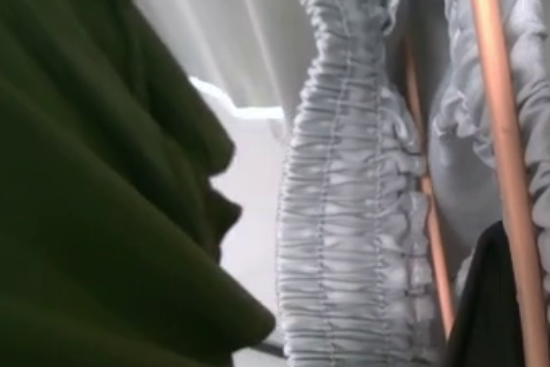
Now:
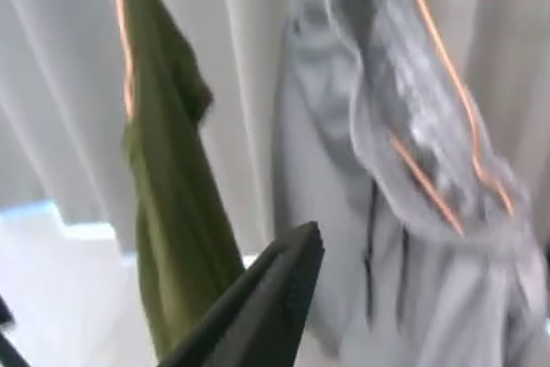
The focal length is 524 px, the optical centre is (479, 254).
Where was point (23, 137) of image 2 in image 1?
out of view
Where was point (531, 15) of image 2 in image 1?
out of view
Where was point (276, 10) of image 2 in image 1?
out of view
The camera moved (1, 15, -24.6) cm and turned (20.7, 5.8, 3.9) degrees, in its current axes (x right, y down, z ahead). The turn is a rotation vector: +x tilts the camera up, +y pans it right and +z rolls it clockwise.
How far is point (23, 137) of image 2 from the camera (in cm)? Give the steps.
Match in image 1: out of view, so can't triangulate
Depth by eye ≈ 127.2 cm
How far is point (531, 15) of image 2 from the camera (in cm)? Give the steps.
Match in image 1: out of view, so can't triangulate
Depth by eye ≈ 90.0 cm
